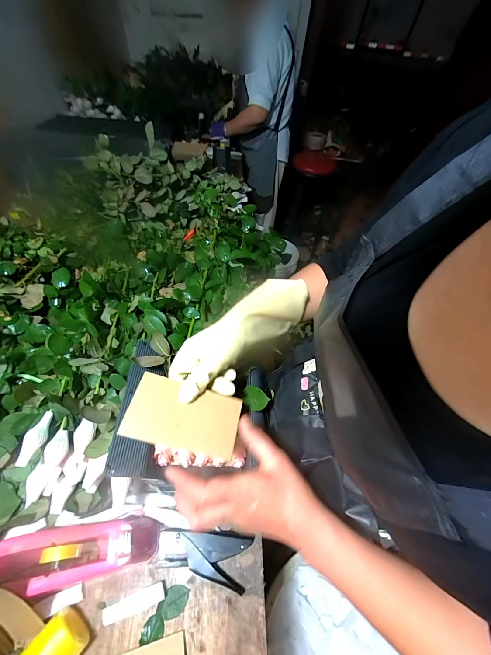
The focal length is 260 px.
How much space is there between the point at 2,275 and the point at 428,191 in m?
0.865

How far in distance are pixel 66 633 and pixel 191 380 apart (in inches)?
14.90

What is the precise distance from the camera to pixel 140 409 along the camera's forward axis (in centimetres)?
32.0

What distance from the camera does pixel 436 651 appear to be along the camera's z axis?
223mm

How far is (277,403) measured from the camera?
42.4 cm

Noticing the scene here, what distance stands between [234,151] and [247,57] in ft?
3.177

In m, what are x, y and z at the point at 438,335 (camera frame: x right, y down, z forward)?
(0.140, 0.006, 0.189)

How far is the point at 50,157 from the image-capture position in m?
1.046

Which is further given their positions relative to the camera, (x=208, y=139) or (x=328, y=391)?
(x=208, y=139)

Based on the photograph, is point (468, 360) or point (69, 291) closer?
point (468, 360)

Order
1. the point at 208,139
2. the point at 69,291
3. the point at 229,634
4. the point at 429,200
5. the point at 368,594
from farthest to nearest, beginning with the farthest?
the point at 208,139 → the point at 69,291 → the point at 229,634 → the point at 368,594 → the point at 429,200

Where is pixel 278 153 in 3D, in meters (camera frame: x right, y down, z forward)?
(0.192, -0.998, 1.494)

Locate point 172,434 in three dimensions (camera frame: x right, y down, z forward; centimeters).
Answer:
(-9.1, 13.3, 32.3)

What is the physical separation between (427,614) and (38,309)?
811 mm

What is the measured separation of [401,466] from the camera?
7.38 inches

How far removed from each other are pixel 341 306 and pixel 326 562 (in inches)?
9.97

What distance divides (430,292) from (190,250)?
1.810 ft

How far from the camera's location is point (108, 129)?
1.113 m

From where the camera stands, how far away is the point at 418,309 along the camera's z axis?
8.06 inches

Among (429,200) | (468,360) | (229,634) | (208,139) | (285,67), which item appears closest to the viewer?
(468,360)

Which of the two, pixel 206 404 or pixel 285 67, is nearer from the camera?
pixel 206 404

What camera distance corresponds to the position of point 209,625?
0.392 m

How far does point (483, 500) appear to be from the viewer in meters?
0.152
